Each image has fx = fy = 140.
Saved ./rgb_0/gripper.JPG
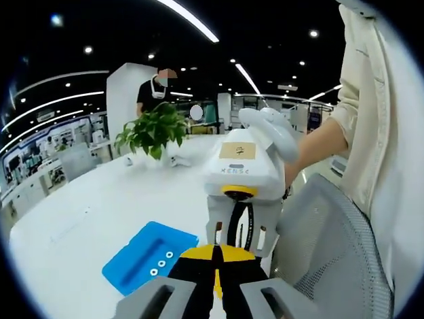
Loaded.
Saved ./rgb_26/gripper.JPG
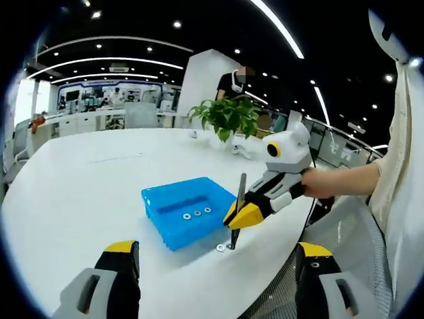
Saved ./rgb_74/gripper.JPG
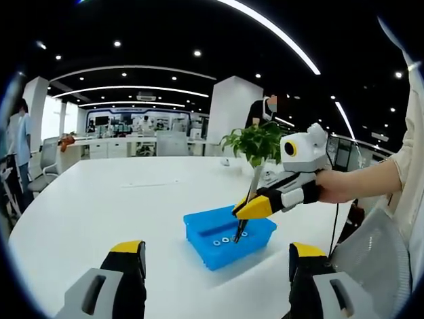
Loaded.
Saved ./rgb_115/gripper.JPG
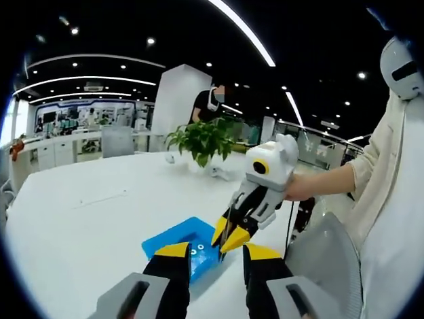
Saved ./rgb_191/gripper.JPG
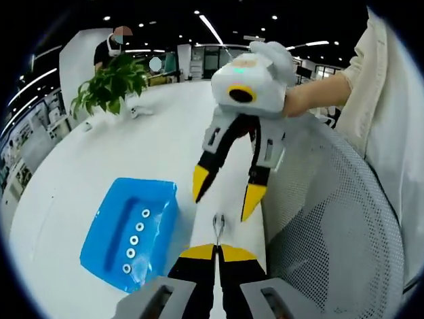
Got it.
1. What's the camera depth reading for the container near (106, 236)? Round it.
15 centimeters
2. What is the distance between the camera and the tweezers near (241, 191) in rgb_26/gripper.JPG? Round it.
20 centimeters
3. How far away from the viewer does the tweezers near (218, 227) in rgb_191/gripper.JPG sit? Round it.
20 centimeters
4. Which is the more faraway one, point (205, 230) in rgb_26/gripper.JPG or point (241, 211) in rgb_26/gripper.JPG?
point (205, 230) in rgb_26/gripper.JPG
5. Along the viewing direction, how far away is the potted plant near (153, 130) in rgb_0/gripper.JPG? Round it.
58 centimeters
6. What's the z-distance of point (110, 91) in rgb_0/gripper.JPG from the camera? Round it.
251 centimeters
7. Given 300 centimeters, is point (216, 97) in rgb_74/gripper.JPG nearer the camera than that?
nope
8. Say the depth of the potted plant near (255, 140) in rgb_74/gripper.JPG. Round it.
71 centimeters
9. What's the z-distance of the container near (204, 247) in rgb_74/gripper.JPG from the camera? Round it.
19 centimeters
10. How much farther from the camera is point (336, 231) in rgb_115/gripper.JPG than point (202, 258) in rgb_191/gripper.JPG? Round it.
13 centimeters
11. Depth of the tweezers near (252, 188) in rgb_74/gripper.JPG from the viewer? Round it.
20 centimeters
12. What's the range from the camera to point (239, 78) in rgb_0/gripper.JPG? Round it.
452 centimeters
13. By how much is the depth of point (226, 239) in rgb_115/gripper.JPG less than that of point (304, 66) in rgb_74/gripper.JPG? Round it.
186 centimeters
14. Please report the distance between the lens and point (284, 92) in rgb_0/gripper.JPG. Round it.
466 centimeters
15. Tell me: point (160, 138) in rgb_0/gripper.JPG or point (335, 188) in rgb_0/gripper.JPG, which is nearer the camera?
point (335, 188) in rgb_0/gripper.JPG
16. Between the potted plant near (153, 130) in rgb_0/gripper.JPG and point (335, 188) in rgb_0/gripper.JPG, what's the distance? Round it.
65 centimeters
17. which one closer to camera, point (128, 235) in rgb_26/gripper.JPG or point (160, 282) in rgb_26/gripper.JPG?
point (160, 282) in rgb_26/gripper.JPG
